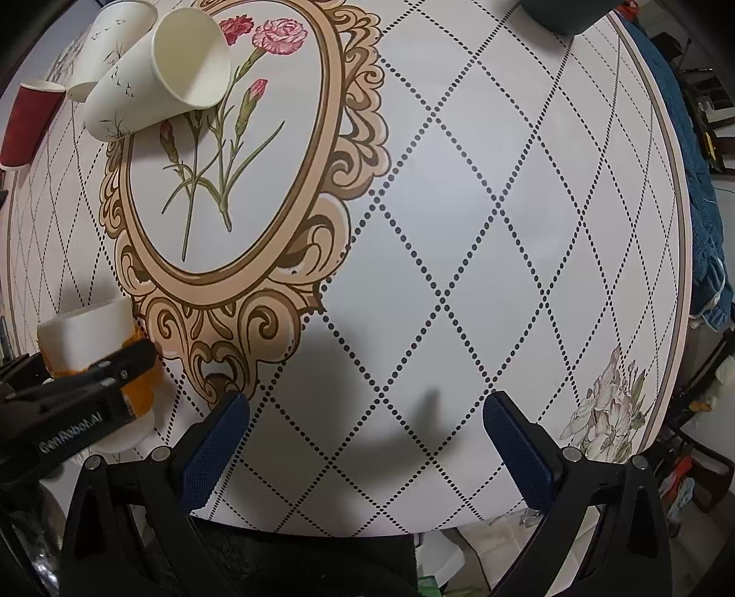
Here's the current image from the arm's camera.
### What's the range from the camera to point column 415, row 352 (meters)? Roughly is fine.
Approx. 0.15m.

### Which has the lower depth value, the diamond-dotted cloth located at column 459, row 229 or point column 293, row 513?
The diamond-dotted cloth located at column 459, row 229.

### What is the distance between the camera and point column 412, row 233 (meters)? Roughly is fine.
Approx. 0.14m.

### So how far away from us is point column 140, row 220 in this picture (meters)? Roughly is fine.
Approx. 0.13m.

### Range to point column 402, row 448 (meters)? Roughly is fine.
Approx. 0.16m.

